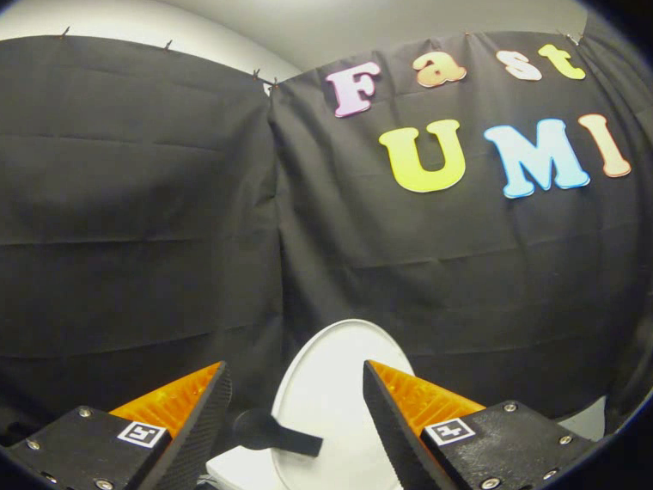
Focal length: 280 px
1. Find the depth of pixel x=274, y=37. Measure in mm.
Looks like 2162 mm.
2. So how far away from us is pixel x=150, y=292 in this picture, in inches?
About 27.3 in.
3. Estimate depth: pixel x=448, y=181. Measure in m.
About 0.963 m from the camera.
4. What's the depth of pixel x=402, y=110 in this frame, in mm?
Roughly 1089 mm.
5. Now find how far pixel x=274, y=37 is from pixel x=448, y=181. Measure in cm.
Just about 273.1 cm.
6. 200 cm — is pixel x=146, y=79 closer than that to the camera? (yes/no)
Yes.
